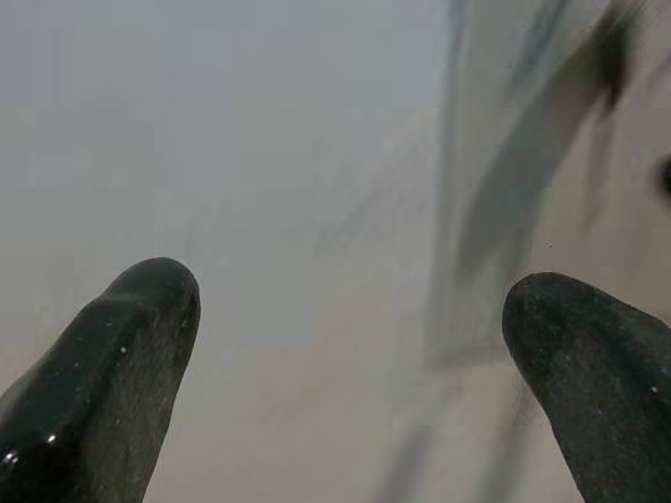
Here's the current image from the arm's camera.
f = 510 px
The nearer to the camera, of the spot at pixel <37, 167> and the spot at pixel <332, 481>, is the spot at pixel <37, 167>.
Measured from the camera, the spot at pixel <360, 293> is 195 millimeters away.
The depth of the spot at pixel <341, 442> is 218 millimeters.
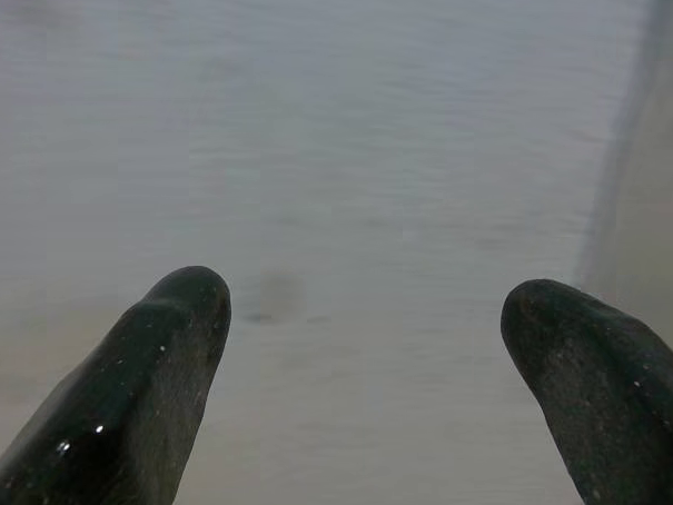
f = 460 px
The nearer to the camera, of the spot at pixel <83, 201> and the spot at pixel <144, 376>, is the spot at pixel <144, 376>.
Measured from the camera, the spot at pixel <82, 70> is 164 millimeters away.
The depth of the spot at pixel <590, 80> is 187 millimeters.
